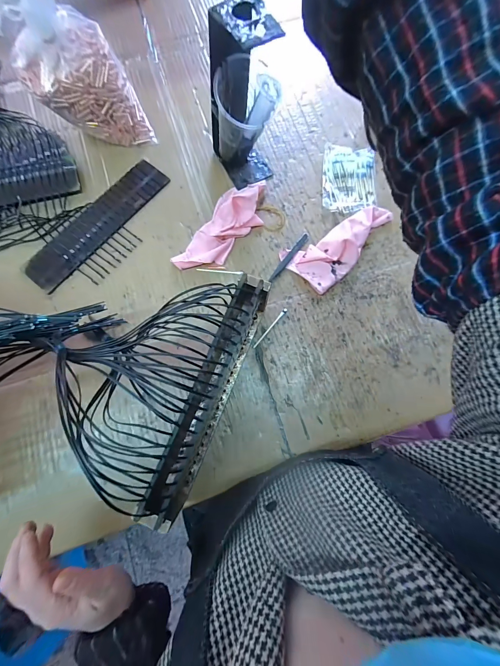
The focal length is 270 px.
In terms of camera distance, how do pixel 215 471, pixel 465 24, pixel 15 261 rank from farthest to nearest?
pixel 15 261 → pixel 215 471 → pixel 465 24

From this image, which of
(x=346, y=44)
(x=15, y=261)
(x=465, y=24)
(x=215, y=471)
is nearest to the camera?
(x=465, y=24)

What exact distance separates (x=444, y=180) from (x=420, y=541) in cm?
23.1

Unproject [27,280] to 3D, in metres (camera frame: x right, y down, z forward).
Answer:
(-0.340, -0.081, 0.420)

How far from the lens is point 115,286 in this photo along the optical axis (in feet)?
1.405

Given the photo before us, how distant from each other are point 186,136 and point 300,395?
49.4cm

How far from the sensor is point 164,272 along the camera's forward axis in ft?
1.426

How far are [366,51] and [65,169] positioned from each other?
47.6 cm

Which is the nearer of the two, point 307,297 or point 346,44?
point 346,44

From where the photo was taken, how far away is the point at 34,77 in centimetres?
38.0

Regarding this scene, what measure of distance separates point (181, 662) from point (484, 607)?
0.195 m

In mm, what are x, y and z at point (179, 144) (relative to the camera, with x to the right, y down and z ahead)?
(-127, -338, 492)

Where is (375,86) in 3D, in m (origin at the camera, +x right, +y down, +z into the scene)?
(0.092, -0.180, 0.200)

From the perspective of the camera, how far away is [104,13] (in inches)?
21.30

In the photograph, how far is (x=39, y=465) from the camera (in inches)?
14.76

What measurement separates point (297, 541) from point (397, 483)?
9.0 centimetres

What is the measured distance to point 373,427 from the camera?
38.7 cm

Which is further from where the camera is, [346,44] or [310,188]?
[310,188]

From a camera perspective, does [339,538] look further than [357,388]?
No

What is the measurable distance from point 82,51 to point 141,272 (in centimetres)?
29.5

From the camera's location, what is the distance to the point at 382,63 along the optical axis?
18.9 centimetres

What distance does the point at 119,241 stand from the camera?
44.1 centimetres

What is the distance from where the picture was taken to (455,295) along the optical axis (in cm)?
19.3
